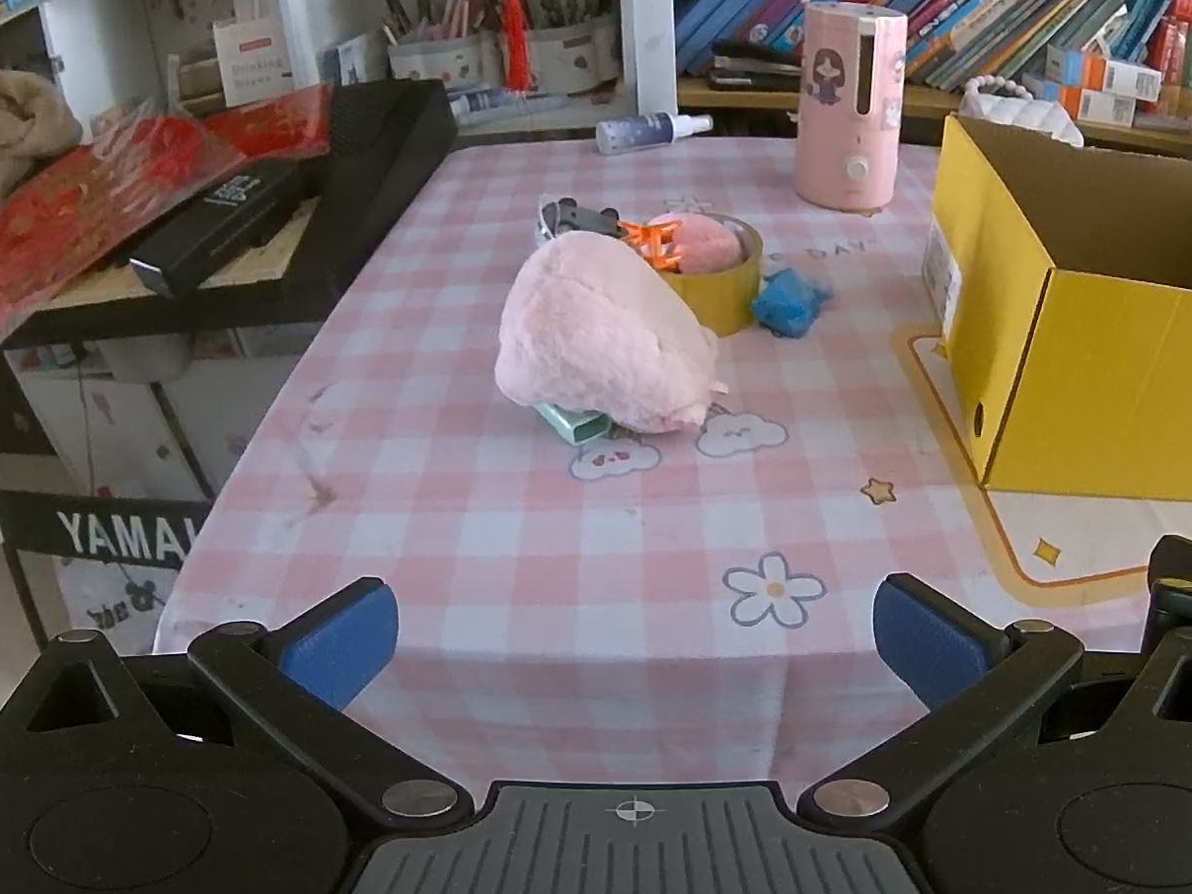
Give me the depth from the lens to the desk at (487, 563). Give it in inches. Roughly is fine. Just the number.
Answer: 12
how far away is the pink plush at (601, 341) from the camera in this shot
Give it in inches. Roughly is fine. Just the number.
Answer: 12
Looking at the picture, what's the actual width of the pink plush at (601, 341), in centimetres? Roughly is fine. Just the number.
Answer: 10
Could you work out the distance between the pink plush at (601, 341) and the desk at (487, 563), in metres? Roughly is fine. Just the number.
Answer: 0.10
